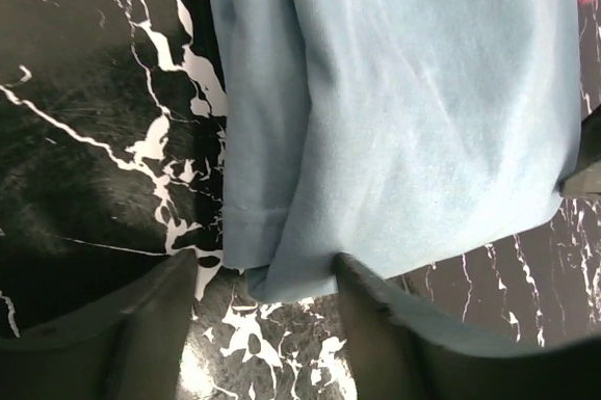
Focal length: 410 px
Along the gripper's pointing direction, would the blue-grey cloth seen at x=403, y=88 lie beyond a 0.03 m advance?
Yes.

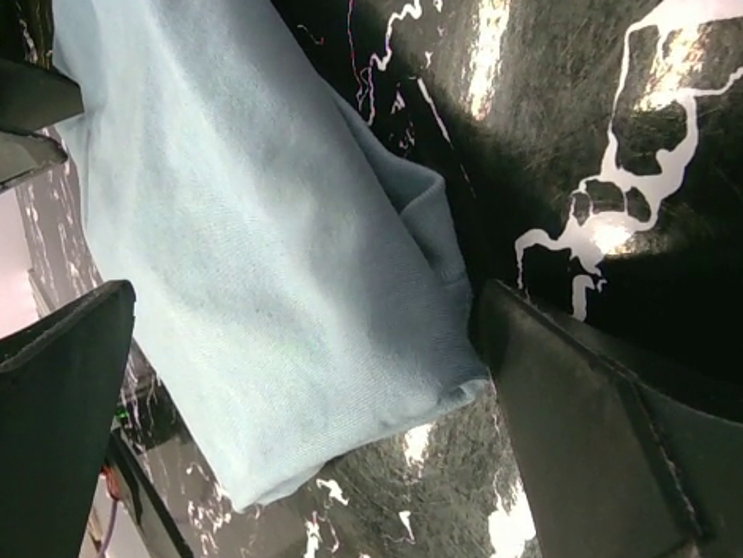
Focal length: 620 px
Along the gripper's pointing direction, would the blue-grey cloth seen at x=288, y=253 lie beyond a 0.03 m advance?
No.

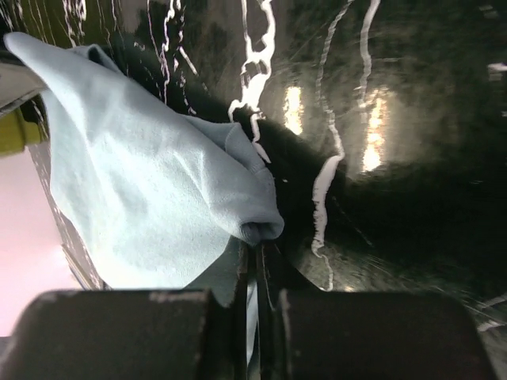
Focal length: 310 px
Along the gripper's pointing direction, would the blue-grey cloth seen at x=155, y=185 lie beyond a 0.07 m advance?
No.

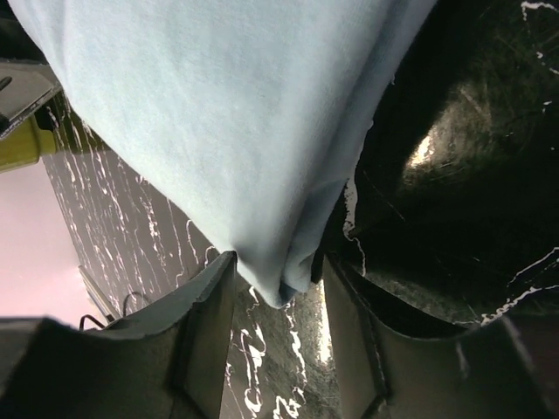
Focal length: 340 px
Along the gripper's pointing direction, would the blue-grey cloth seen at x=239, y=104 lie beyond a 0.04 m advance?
No.

